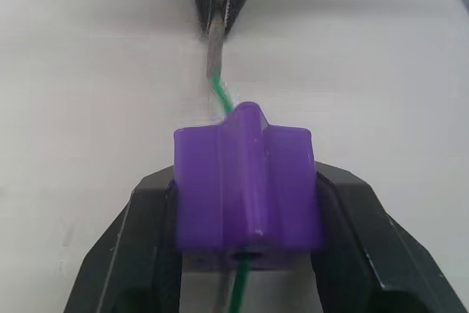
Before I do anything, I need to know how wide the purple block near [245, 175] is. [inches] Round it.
Close to 1 in.

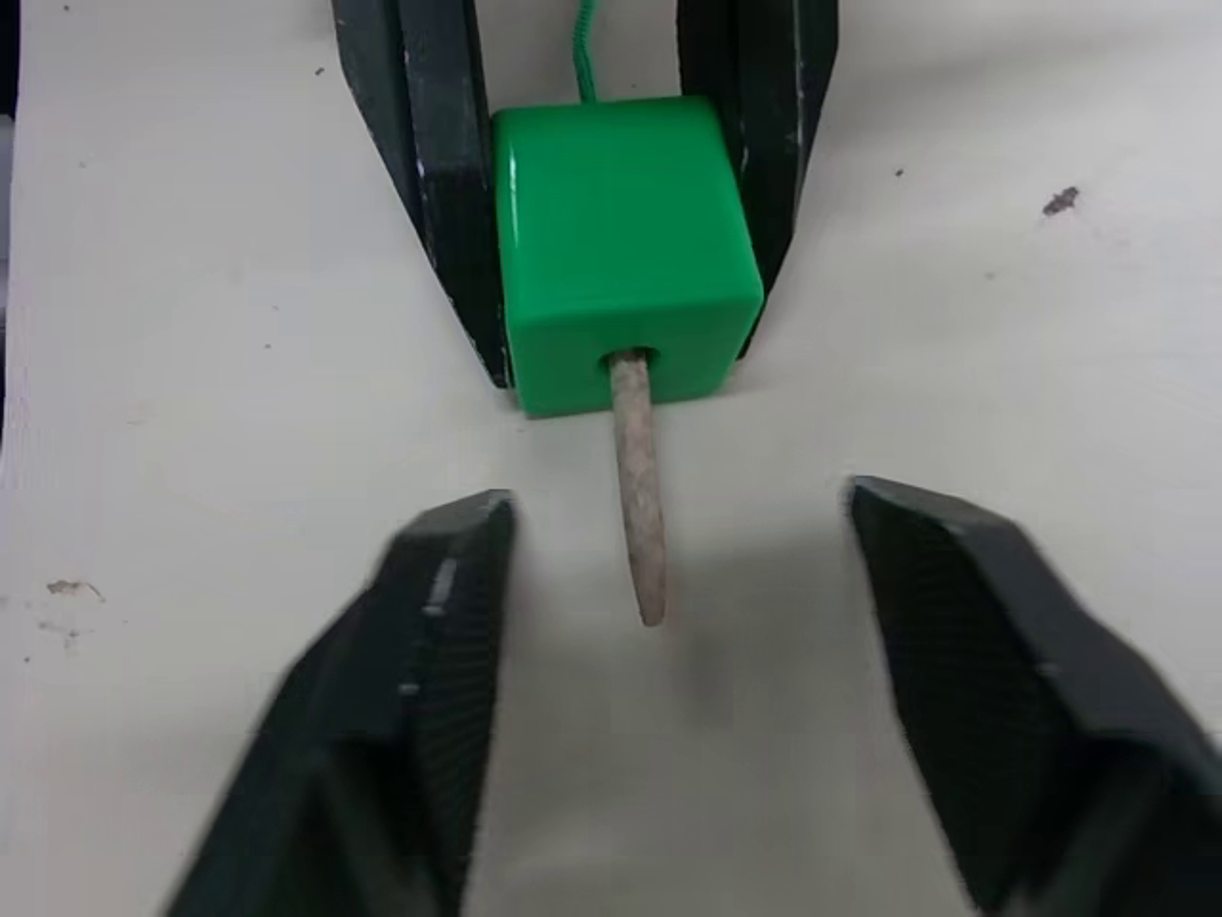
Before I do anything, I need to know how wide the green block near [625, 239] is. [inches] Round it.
Close to 1 in.

